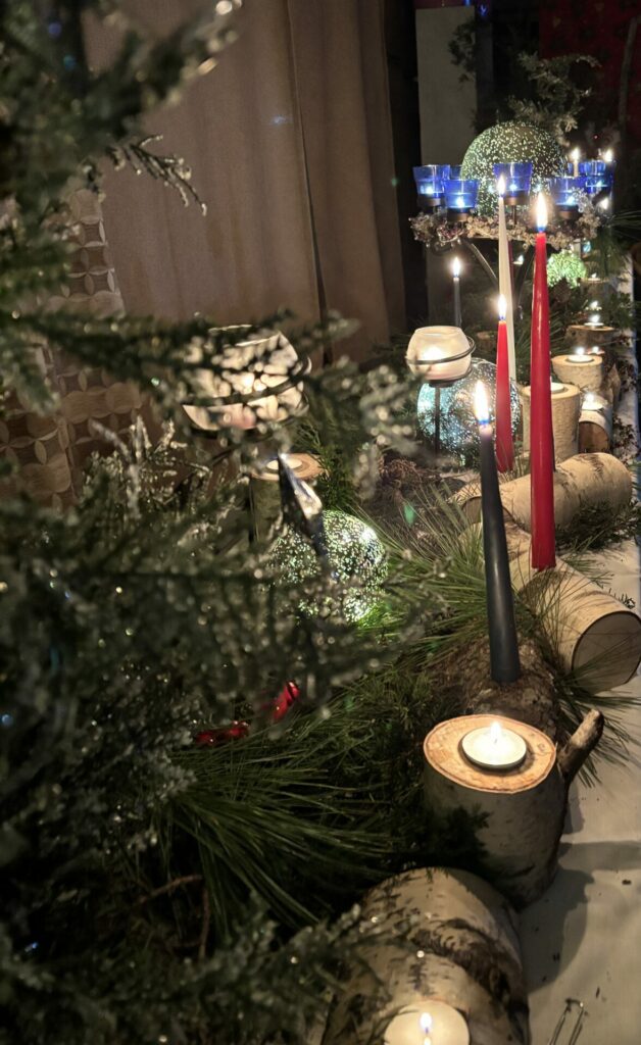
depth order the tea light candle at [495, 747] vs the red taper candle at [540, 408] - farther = red taper candle
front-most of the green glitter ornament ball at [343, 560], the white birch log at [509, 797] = white birch log
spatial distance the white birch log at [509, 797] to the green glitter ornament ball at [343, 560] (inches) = 9.1
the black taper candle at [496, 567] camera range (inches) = 32.0
